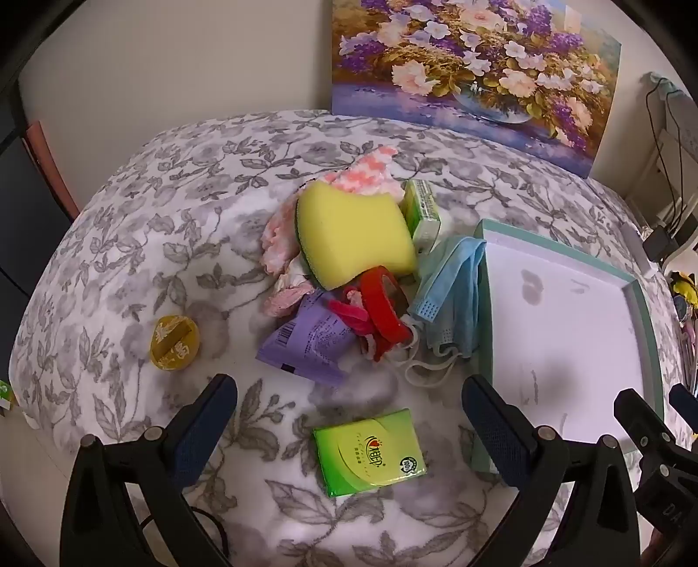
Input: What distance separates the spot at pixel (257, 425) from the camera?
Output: Roughly 17.3 cm from the viewpoint.
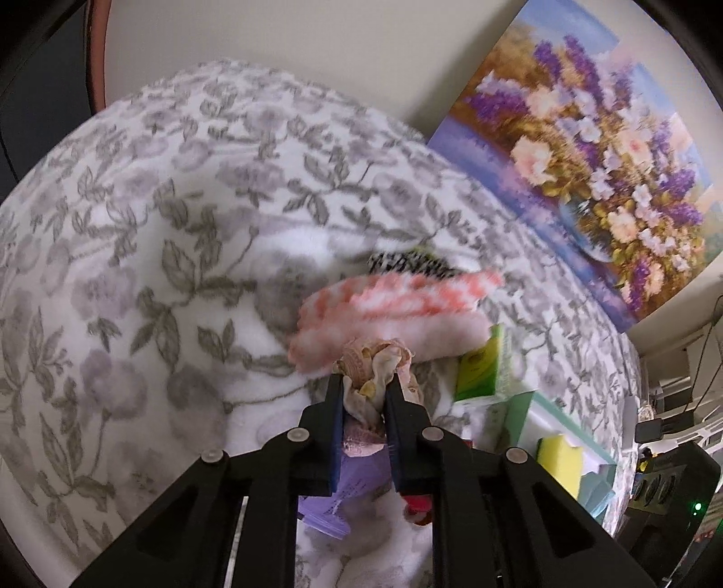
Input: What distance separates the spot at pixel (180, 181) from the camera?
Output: Roughly 21.4 cm from the viewpoint.
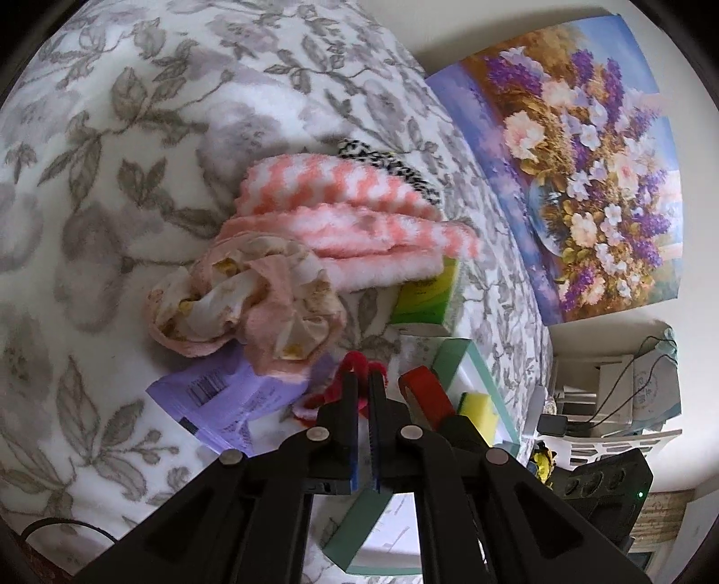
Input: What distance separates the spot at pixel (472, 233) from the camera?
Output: Roughly 17.1 cm from the viewpoint.
